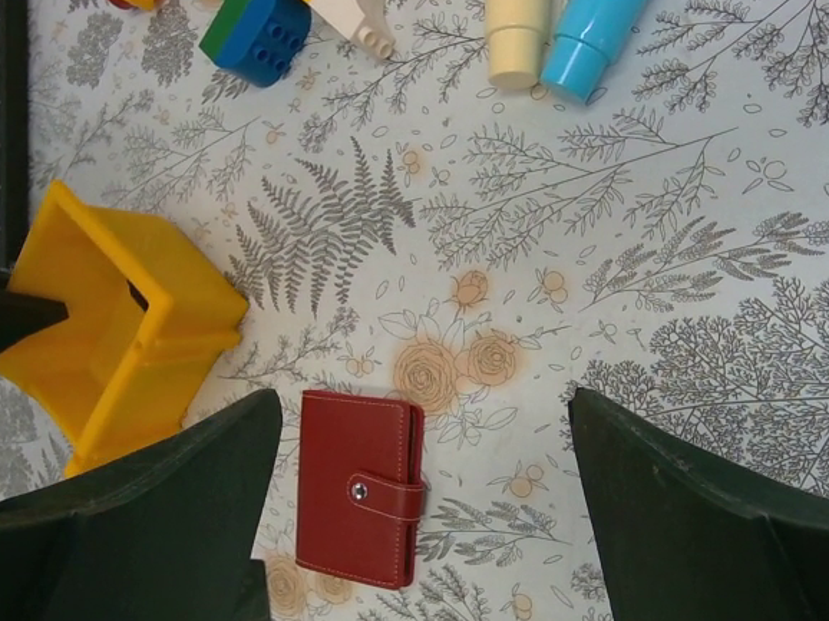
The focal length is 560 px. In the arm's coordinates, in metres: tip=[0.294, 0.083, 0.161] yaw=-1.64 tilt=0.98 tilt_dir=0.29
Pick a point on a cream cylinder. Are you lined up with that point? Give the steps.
Cream cylinder: pixel (517, 0)
Going straight down, the gripper lands at: (563, 375)
Offset right in the picture ≈ -0.012 m
Offset up in the picture ≈ 0.177 m
Picture right, in the arm's axes = (cos(yaw), sin(yaw)) = (cos(-1.64), sin(-1.64)) = (-0.069, -0.998)
Picture up, in the arm's axes = (-sin(yaw), cos(yaw)) = (0.998, -0.069)
Move = offset right × picture right + offset up × picture up = -0.012 × (-0.069, -0.998) + 0.177 × (0.998, -0.069) = (0.177, 0.000) m
Goal = tip + move = (0.294, 0.083) + (0.177, 0.000) = (0.471, 0.083) m
Distance to move = √(0.177² + 0.000²) = 0.177 m
Lined up (within 0.02 m)? 0.177 ≥ 0.02, so no
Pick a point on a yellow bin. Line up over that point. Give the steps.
Yellow bin: pixel (118, 372)
Going straight down, the gripper lands at: (563, 375)
Offset right in the picture ≈ -0.229 m
Offset up in the picture ≈ -0.001 m
Picture right, in the arm's axes = (cos(yaw), sin(yaw)) = (cos(-1.64), sin(-1.64)) = (-0.069, -0.998)
Picture up, in the arm's axes = (-sin(yaw), cos(yaw)) = (0.998, -0.069)
Move = offset right × picture right + offset up × picture up = -0.229 × (-0.069, -0.998) + (-0.001) × (0.998, -0.069) = (0.015, 0.229) m
Goal = tip + move = (0.294, 0.083) + (0.015, 0.229) = (0.309, 0.312) m
Distance to move = √(0.015² + 0.229²) = 0.229 m
Already lined up (within 0.02 m)? 0.229 ≥ 0.02, so no
